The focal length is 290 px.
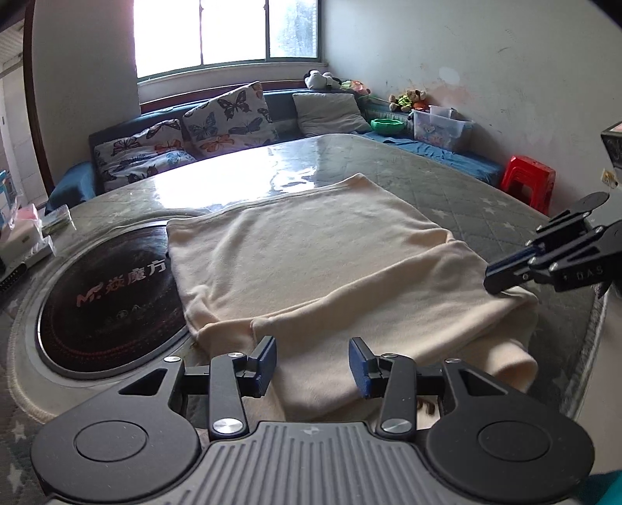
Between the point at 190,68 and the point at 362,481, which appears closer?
the point at 362,481

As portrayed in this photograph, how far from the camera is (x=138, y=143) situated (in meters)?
1.418

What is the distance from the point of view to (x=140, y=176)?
1.331 metres

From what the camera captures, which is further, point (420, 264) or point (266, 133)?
point (266, 133)

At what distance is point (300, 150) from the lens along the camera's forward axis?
1.898 feet

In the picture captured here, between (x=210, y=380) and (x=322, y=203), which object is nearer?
(x=210, y=380)

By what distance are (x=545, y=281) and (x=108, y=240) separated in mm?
467

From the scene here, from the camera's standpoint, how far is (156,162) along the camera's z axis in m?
1.398

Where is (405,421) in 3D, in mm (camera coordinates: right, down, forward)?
(23, 37, 63)

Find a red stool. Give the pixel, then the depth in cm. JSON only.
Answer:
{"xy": [528, 182], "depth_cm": 129.2}

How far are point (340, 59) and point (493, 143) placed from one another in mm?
1842

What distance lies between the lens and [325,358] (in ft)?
0.579

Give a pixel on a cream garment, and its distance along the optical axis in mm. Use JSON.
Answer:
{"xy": [322, 267], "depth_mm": 258}

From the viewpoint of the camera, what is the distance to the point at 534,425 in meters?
0.047

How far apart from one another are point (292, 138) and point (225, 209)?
181.4 cm

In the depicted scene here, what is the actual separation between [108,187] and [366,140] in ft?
4.663

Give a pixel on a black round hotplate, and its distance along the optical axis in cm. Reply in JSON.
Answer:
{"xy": [104, 295], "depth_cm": 24.0}

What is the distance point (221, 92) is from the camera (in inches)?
79.26

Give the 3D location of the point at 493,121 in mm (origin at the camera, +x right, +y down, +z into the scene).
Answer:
(1295, -1090, 1571)

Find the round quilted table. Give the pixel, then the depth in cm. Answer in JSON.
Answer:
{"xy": [466, 194], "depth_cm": 41.9}

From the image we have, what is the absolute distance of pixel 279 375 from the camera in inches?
6.51
